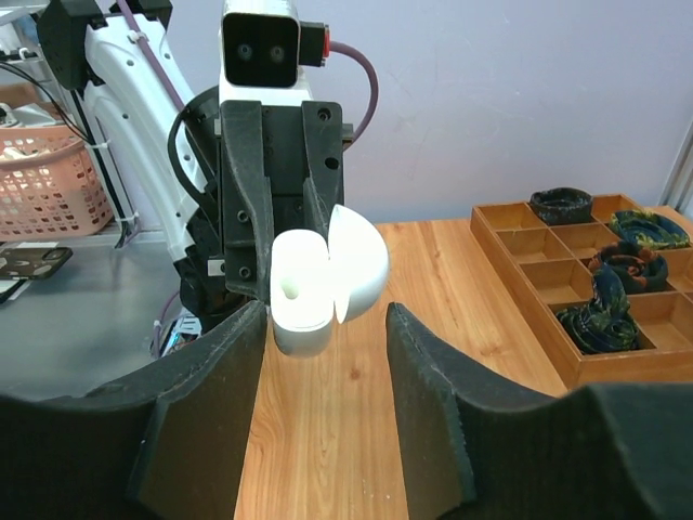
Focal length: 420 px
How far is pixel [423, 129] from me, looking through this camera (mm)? About 714 millimeters.
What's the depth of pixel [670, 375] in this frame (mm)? The camera is 448 millimeters from pixel [670, 375].
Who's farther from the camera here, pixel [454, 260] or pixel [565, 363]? The farther one is pixel [454, 260].
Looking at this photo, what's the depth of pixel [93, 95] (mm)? That's 408 millimeters.
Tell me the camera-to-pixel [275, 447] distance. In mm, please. It's roughly 423 millimeters from the lens.
